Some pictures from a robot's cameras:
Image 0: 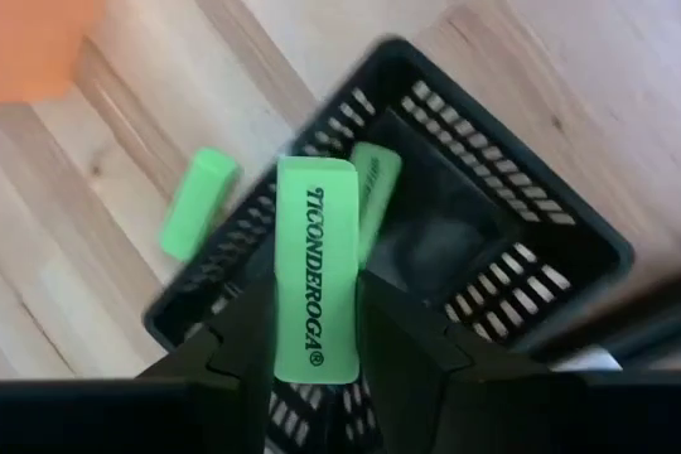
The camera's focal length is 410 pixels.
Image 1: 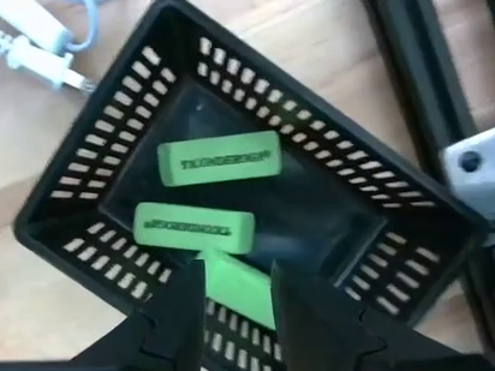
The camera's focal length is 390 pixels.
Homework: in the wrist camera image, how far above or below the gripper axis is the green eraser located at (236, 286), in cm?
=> 4.6 down
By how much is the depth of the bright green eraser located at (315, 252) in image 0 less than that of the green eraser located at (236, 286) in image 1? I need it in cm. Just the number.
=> 9.3
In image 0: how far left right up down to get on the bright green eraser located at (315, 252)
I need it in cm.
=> 0.2 to the left, 1.4 up
